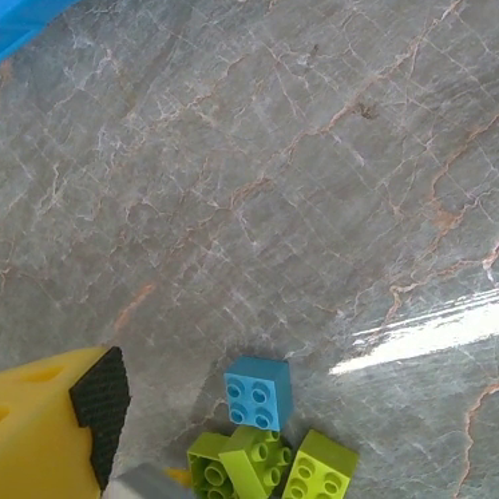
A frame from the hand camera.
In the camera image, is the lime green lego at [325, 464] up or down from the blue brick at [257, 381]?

down

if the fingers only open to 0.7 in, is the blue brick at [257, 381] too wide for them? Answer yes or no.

yes

